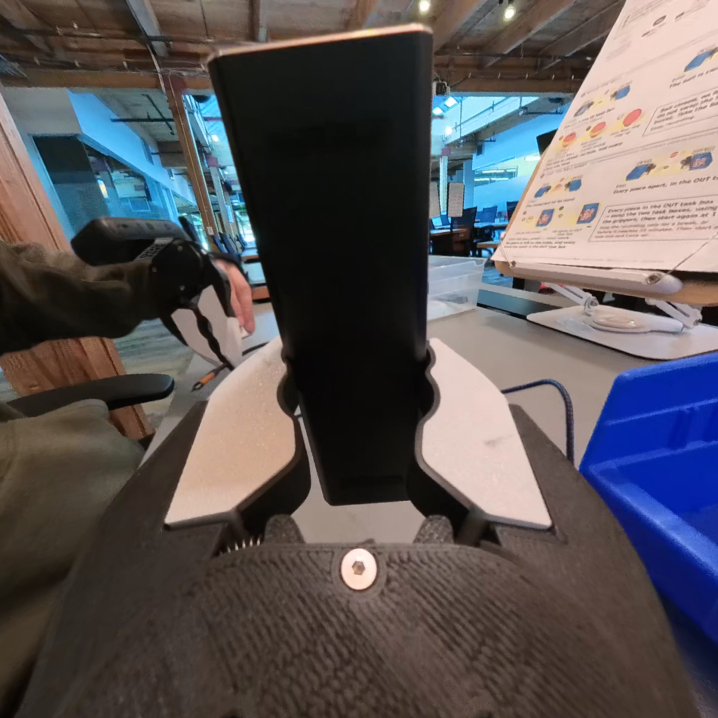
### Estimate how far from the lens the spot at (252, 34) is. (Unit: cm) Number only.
405.4

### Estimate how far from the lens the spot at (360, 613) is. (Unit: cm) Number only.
4.5

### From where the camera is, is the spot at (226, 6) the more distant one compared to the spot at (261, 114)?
yep

